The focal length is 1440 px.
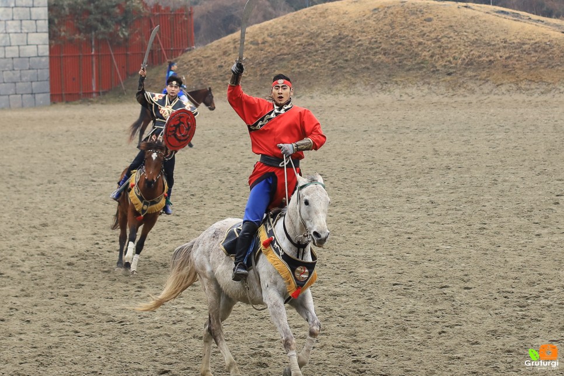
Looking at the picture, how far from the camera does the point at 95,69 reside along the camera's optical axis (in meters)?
59.7

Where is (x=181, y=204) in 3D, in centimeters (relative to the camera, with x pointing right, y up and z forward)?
(-170, -28, 2436)

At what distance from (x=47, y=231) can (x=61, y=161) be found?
11734 mm

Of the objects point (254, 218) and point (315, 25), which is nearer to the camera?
point (254, 218)

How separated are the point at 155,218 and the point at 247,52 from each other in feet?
137

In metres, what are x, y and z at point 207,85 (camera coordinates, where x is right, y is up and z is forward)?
(-2.89, 3.98, 55.91)

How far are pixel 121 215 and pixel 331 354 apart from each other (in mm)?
6379

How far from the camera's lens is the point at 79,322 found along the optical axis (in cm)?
1405

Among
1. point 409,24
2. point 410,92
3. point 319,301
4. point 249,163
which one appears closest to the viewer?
point 319,301

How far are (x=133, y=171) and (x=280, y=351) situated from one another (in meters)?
5.88

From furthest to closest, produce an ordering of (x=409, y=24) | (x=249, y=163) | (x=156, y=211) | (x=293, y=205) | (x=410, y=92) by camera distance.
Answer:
1. (x=409, y=24)
2. (x=410, y=92)
3. (x=249, y=163)
4. (x=156, y=211)
5. (x=293, y=205)

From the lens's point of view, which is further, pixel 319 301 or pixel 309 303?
pixel 319 301

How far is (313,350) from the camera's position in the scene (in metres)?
12.6

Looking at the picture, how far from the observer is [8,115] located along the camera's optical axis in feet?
165

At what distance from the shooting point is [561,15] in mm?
73687

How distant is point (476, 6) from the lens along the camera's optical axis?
206 ft

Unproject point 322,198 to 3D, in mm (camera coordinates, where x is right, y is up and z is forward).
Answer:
(278, -74, 9859)

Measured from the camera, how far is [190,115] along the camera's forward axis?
17.2 m

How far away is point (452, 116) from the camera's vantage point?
40.3 m

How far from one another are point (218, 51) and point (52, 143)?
2427cm

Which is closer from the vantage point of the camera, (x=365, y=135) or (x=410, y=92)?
(x=365, y=135)

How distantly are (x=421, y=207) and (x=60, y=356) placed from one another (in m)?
11.1

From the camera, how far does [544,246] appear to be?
58.9ft
